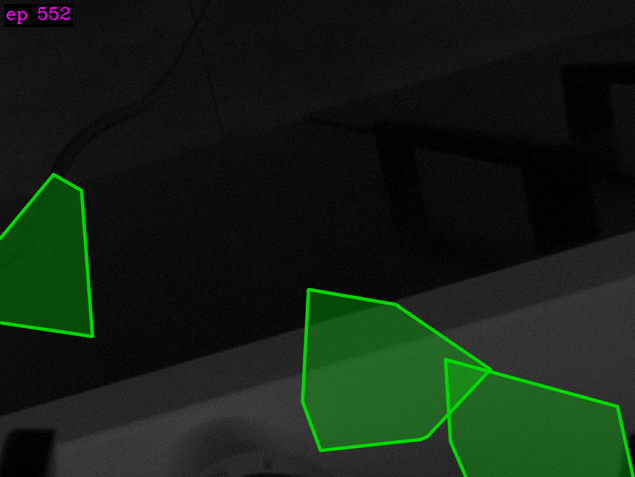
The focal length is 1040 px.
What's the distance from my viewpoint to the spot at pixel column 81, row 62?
Around 109.2 cm.
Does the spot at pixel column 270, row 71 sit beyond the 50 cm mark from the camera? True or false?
true
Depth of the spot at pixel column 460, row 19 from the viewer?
Estimated at 116.9 cm.
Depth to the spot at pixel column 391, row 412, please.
About 28.2 cm.
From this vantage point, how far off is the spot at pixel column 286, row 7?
Estimated at 112.3 cm.
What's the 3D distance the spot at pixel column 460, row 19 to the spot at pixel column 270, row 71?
Roughly 20.6 cm.
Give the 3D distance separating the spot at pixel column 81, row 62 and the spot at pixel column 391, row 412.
About 88.4 cm, straight-line.
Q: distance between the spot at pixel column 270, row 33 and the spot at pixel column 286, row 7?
Roughly 3.0 cm.
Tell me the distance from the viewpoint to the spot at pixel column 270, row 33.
Around 112.3 cm.
